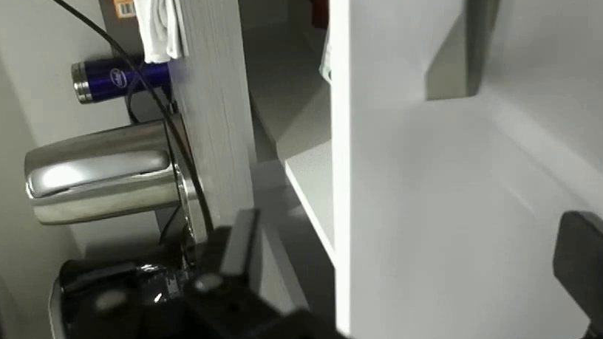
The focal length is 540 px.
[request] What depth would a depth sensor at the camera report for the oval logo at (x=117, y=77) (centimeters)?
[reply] 106.5 cm
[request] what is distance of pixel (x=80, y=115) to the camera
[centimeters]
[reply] 112.3 cm
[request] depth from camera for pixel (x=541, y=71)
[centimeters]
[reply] 25.0 cm
